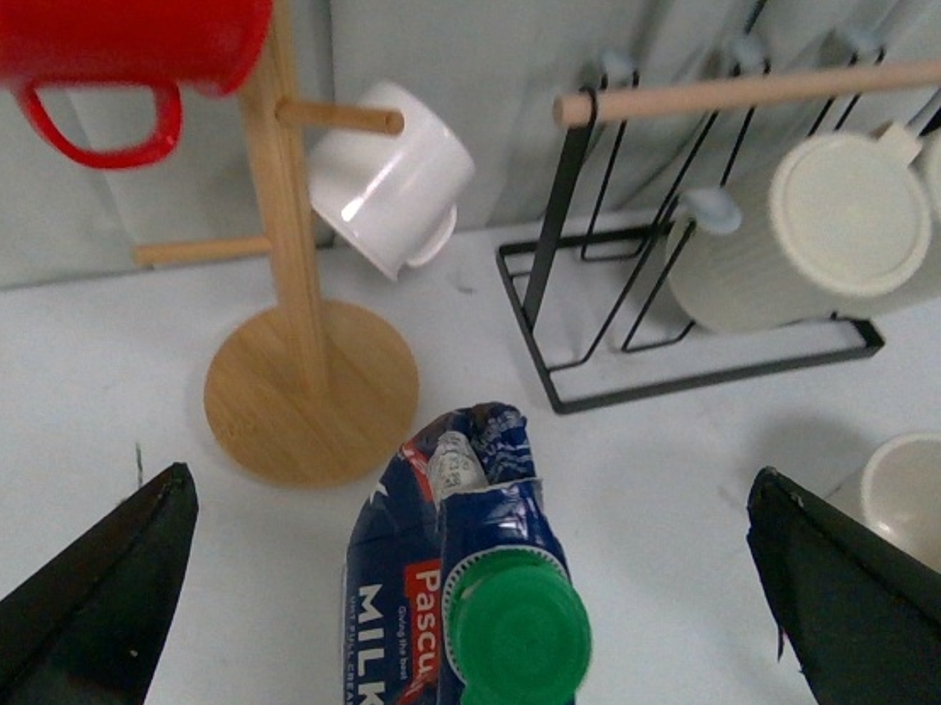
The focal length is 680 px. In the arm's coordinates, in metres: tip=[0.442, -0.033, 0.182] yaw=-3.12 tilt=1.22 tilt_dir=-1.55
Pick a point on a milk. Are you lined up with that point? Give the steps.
Milk: at (449, 593)
Where the gripper would land if lowered vertically: (412, 673)
Error right in the picture ≈ 0.005 m
Error up in the picture ≈ 0.002 m
Picture right, in the arm's axes = (cos(yaw), sin(yaw)) = (cos(-3.12), sin(-3.12)) = (-1.000, -0.022)
Picture up, in the arm's axes = (-sin(yaw), cos(yaw)) = (0.022, -1.000)
Move = error right × picture right + error up × picture up = 0.005 × (-1.000, -0.022) + 0.002 × (0.022, -1.000) = (-0.005, -0.002) m
Target = tip + move = (0.442, -0.033) + (-0.005, -0.002) = (0.437, -0.035) m
Distance to move = √((-0.005)² + (-0.002)²) = 0.005 m
Lined up (within 0.02 m)? 0.005 < 0.02, so yes
